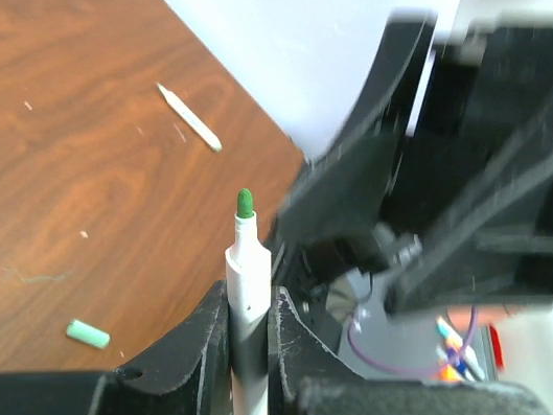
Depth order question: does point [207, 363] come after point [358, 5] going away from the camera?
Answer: No
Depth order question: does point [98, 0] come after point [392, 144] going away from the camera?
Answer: Yes
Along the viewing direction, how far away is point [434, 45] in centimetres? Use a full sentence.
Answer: Point [434, 45] has a depth from the camera of 19.5 cm.
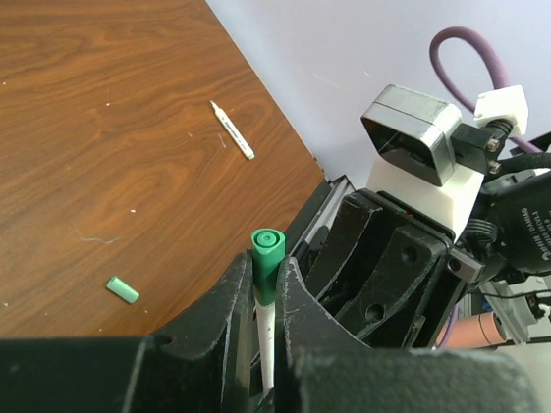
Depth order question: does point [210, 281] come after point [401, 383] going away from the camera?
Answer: Yes
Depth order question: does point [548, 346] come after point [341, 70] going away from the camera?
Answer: Yes
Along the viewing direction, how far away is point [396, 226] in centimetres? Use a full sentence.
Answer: Point [396, 226] has a depth from the camera of 19.5 cm.
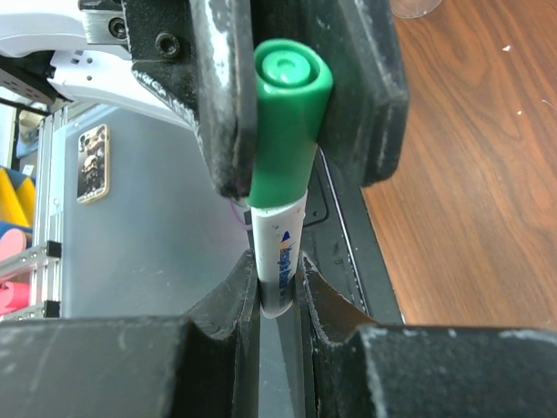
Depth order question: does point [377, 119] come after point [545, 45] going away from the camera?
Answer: No
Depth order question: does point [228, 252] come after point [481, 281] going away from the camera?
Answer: Yes
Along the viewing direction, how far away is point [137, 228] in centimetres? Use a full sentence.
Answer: Point [137, 228] has a depth from the camera of 58.8 cm.
